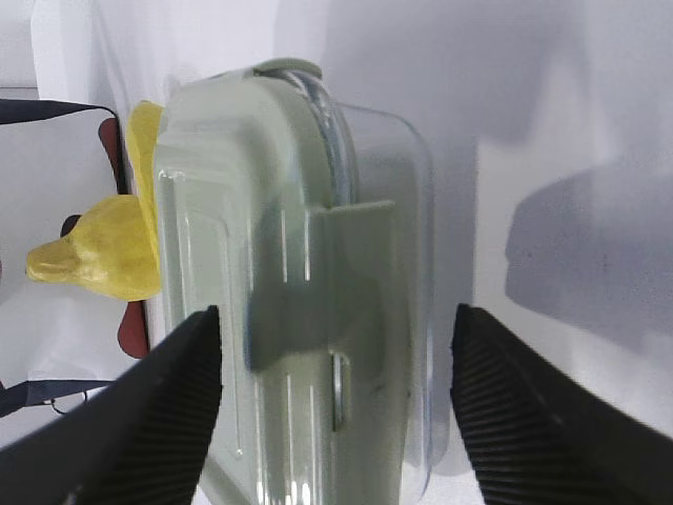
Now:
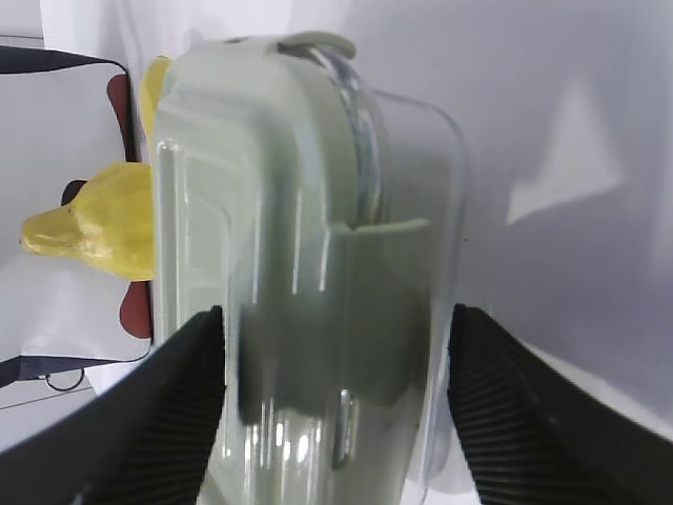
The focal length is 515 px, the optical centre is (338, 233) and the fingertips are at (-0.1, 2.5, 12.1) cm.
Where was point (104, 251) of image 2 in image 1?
[101, 275]
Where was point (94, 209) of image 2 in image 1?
[90, 238]
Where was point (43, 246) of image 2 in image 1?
[46, 274]
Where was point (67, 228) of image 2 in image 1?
[67, 256]
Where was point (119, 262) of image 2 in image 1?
[115, 283]
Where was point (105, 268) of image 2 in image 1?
[103, 291]
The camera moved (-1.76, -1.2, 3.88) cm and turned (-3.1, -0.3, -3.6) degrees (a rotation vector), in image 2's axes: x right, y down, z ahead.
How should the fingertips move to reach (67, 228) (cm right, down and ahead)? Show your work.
Match in image 1: (67, 256)
Lens distortion: small
Without the rotation = (67, 256) rotated by (3.1, 0.3, 3.6) degrees = (70, 211)
Parallax in y = 211 - 228 = -17 px
Pixels from centre = 211 - 233 = -22 px
Depth = (focal length * move down - pixels from centre * move ahead) / parallax = (515 * (-1.2) - (-22) * 3.88) / (-17) = (-618 - (-85.36)) / (-17) = -532.64 / (-17) = 31.3 cm
Right of the camera = (x - centre x) * depth / focal length = (67 - 338) * 31.3 / 515 = -16.5 cm
Down from the camera = (y - centre y) * depth / focal length = (228 - 233) * 31.3 / 515 = -0.3 cm
From the fingertips = (right, down, depth) - fingertips = (-16.5, -0.3, 31.3) - (-0.1, 2.5, 12.1) = (-16.4, -2.8, 19.2) cm
Would the fingertips close on that exact spot? no
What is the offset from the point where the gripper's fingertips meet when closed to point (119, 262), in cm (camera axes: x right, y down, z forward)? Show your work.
Match in image 1: (115, 283)
Lens distortion: small
Without the rotation = (115, 283) rotated by (3.1, 0.3, 3.6) degrees = (117, 241)
Parallax in y = 241 - 262 = -21 px
Pixels from centre = 241 - 233 = 8 px
Depth = (focal length * move down - pixels from centre * move ahead) / parallax = (515 * (-1.2) - 8 * 3.88) / (-21) = (-618 - 31.04) / (-21) = -649.04 / (-21) = 30.9 cm
Right of the camera = (x - centre x) * depth / focal length = (119 - 338) * 30.9 / 515 = -13.1 cm
Down from the camera = (y - centre y) * depth / focal length = (262 - 233) * 30.9 / 515 = 1.7 cm
From the fingertips = (right, down, depth) - fingertips = (-13.1, 1.7, 30.9) - (-0.1, 2.5, 12.1) = (-13.0, -0.8, 18.8) cm
Would the fingertips close on that exact spot? no
